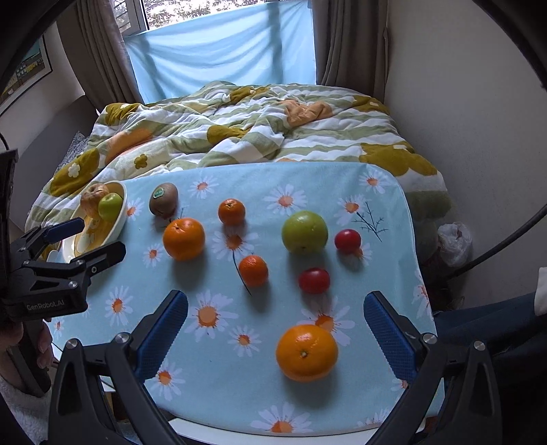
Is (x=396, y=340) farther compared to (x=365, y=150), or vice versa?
(x=365, y=150)

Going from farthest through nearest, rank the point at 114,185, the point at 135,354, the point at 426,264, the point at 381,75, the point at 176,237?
the point at 381,75
the point at 426,264
the point at 114,185
the point at 176,237
the point at 135,354

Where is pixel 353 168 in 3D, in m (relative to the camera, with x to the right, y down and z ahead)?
(0.138, -0.115, 0.336)

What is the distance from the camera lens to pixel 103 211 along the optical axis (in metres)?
0.273

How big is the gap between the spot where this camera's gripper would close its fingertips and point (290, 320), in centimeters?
10.6

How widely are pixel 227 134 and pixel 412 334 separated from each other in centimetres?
76.1

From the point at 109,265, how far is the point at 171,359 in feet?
0.478

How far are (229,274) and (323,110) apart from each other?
2.614ft

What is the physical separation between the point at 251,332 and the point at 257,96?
1054mm

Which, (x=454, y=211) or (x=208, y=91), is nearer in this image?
(x=454, y=211)

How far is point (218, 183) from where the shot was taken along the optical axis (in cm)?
33.8

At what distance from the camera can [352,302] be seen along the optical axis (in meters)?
0.220

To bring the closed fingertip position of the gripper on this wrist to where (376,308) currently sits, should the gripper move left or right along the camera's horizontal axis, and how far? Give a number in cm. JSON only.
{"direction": "right", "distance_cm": 5.2}

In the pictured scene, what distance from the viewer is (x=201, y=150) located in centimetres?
70.1

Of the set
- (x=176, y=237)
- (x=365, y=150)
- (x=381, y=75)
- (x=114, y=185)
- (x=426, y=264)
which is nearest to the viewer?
(x=176, y=237)

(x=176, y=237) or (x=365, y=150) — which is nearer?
(x=176, y=237)

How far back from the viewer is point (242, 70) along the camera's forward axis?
110.2 centimetres

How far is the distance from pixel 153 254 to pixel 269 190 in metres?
0.203

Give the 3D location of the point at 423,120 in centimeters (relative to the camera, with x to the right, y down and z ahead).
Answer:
(66.4, -50.6, 65.5)

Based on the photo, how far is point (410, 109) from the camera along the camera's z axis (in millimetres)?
732

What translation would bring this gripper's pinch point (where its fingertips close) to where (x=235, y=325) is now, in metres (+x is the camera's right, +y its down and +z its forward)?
(-0.044, 0.065, 0.089)

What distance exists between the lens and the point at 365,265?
243mm

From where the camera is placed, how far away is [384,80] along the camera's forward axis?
0.877 metres

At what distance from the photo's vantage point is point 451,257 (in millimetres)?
509

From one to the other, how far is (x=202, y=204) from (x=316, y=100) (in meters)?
0.866

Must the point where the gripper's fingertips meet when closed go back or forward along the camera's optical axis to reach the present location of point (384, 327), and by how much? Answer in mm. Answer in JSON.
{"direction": "back", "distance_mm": 46}

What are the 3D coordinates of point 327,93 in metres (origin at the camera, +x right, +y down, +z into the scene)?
(0.285, -0.747, 0.907)
